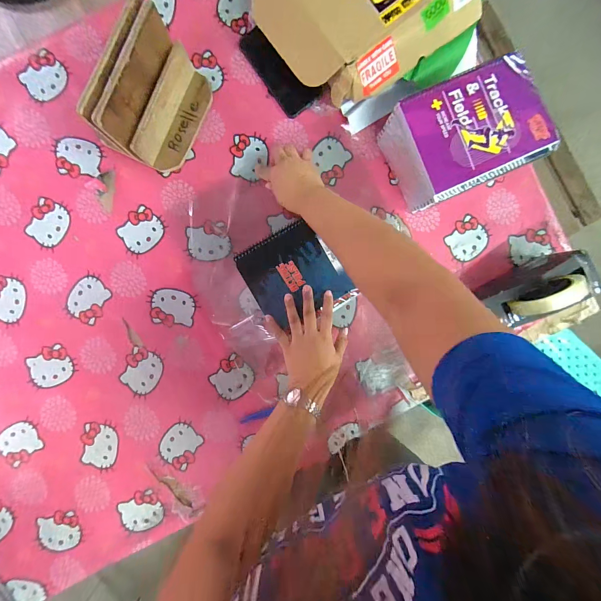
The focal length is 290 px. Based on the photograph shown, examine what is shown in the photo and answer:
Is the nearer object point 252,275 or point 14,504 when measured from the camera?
point 252,275

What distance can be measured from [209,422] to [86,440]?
0.227m

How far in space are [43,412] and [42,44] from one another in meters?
0.654

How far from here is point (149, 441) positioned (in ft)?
1.762

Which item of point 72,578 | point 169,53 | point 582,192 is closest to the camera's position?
point 169,53

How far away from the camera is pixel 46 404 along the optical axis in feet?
1.724

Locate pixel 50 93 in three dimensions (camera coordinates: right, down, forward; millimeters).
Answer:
(-449, -373, 515)

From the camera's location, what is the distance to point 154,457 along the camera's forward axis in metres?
0.535

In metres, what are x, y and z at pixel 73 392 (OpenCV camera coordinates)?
(-0.419, 0.170, 0.530)

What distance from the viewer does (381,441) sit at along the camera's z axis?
53.5 cm

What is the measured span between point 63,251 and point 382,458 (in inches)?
27.47

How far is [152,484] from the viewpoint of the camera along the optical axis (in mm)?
533

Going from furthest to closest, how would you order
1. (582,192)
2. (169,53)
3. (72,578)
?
(582,192) → (72,578) → (169,53)

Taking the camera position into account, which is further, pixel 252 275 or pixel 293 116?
pixel 293 116

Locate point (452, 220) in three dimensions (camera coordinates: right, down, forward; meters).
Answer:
(0.288, -0.151, 0.541)

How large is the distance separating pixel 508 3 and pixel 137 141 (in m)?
2.014

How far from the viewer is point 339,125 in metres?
0.524

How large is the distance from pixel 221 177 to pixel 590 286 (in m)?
0.630

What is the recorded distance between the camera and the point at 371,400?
1.790ft

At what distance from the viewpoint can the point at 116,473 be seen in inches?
20.94

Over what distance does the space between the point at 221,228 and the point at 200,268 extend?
0.085m

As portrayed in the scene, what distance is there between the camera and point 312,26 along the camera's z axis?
45.9 centimetres

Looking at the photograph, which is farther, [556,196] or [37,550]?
[556,196]
